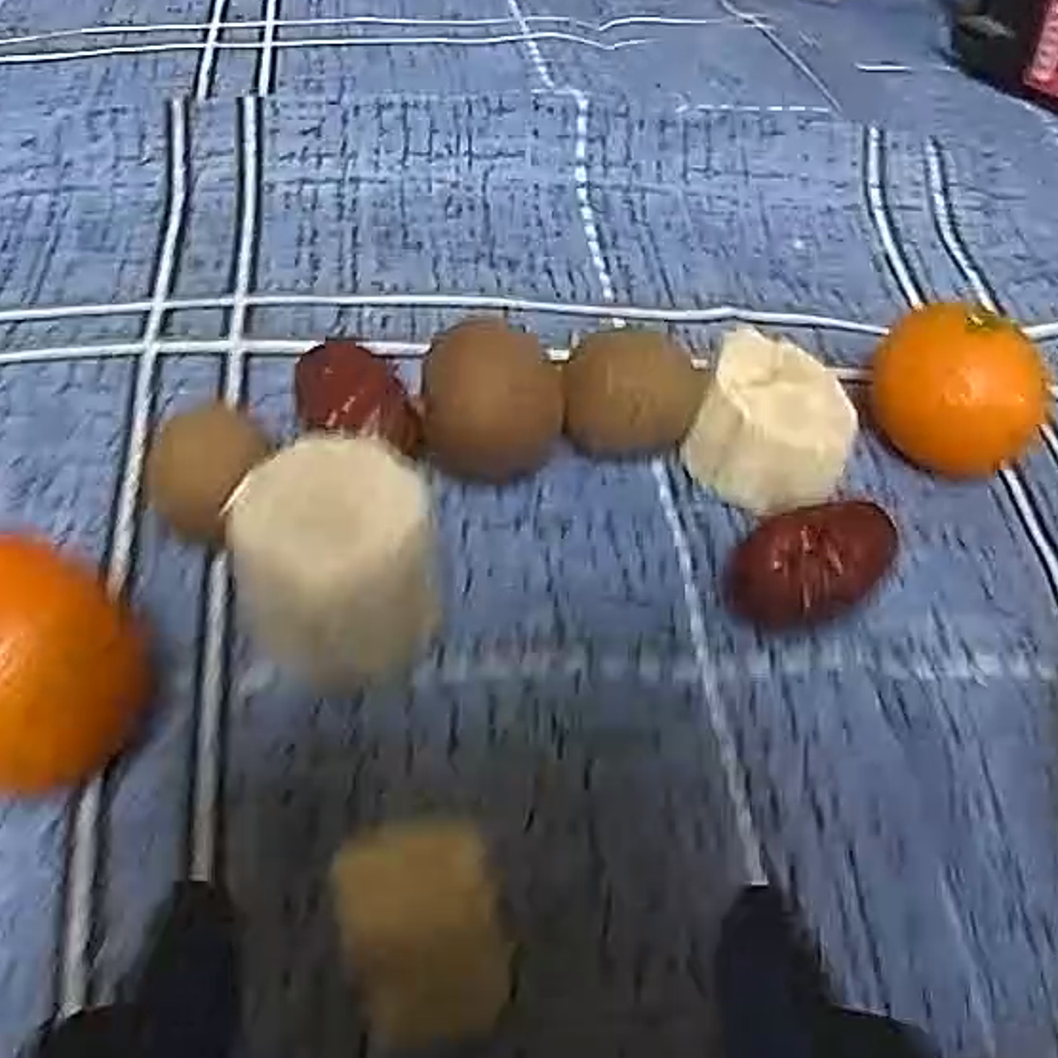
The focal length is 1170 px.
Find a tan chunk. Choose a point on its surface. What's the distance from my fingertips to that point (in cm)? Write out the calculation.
Where the fingertips would meet: at (451, 923), depth: about 13.1 cm
Tan chunk: at (425, 927), depth: about 12.0 cm
Forward = object depth - fingertip depth = 12.0 - 13.1 = -1.1 cm
Right of the fingertips: about -0.3 cm
Down from the fingertips: about -0.2 cm
Total distance = sqrt(forward^2 + right^2 + down^2) = sqrt((-1.1)^2 + (-0.3)^2 + (-0.2)^2) = 1.2 cm
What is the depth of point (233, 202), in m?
0.24
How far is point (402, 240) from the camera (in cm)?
23.3
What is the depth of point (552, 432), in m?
0.18
